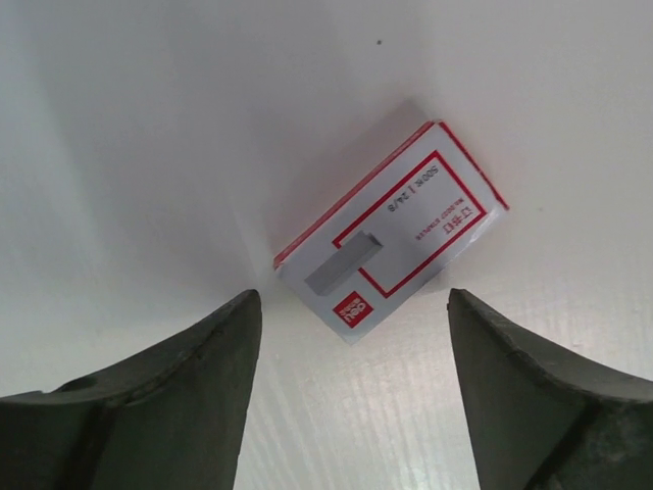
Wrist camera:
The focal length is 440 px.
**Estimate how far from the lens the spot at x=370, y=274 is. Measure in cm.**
About 14.5 cm.

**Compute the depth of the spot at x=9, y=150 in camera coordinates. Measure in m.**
Estimated at 0.140 m.

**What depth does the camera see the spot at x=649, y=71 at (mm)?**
Around 138 mm.

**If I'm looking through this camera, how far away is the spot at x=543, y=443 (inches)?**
I'd estimate 2.7 in.

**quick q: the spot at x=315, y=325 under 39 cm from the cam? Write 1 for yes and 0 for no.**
1

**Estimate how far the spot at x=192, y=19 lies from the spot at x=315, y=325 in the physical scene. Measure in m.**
approx 0.104 m

